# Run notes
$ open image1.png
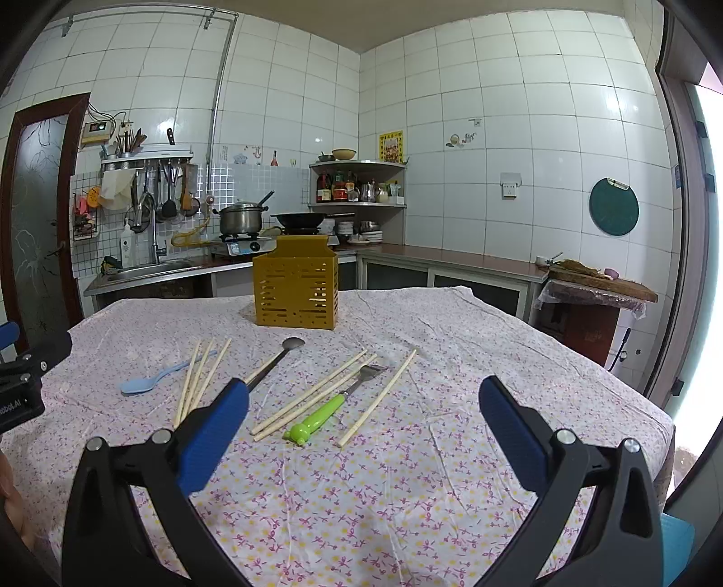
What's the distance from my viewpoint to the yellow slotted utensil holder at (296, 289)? 494 mm
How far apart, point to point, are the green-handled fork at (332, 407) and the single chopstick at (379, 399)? 56 mm
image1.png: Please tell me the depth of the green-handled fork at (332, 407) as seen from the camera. 276 mm
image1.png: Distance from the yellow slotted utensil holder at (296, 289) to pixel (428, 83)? 2162 mm
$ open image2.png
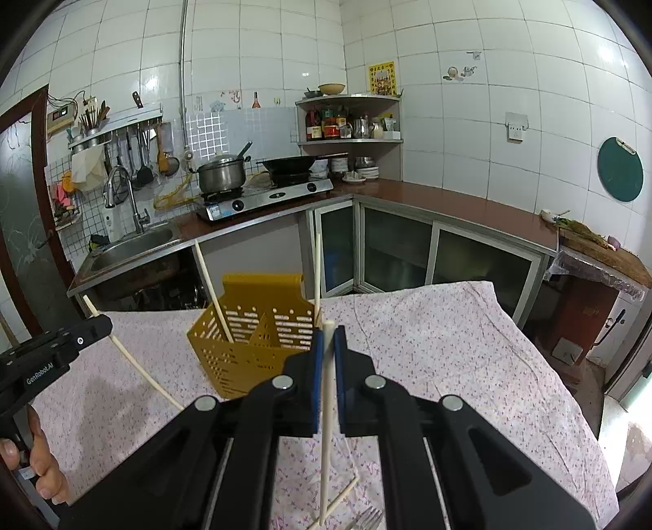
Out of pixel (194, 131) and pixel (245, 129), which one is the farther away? pixel (245, 129)
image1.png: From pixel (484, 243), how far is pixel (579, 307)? 836 mm
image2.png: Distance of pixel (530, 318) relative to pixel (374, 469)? 1105 mm
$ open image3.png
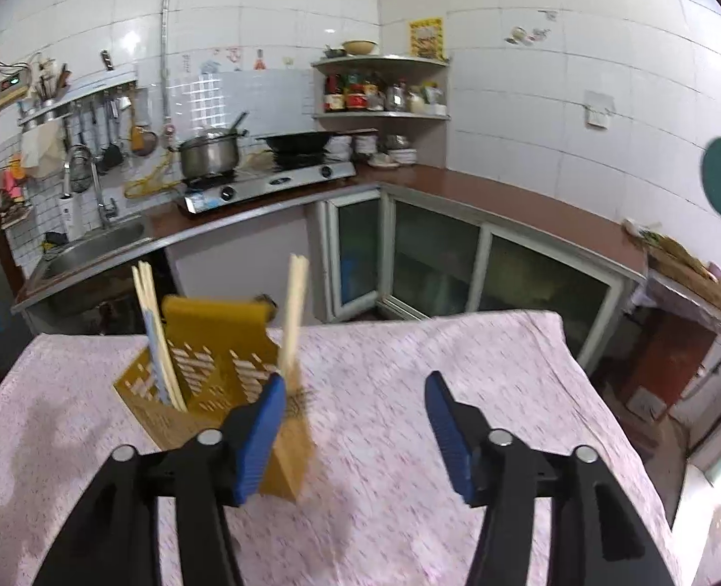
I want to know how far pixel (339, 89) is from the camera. 1465 mm
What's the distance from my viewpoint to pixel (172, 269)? 887 mm
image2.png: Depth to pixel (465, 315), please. 439 mm
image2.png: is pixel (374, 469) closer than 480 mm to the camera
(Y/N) Y
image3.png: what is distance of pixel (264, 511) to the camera 231 mm
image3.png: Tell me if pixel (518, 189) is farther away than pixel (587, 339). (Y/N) Y
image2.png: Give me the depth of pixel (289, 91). 1478 mm
